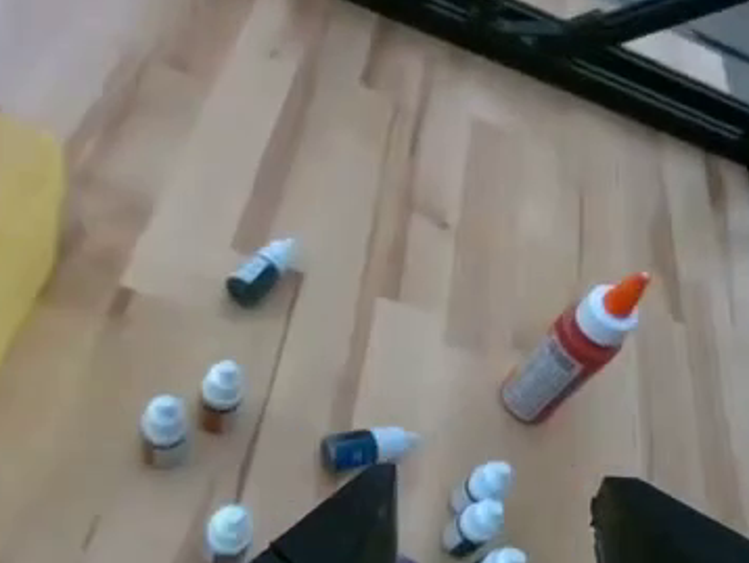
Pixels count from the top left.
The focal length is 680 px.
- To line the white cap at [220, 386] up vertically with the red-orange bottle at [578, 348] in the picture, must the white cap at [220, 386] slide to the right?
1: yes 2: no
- 1: yes
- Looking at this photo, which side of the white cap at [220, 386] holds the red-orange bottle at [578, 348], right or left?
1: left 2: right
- 2: right
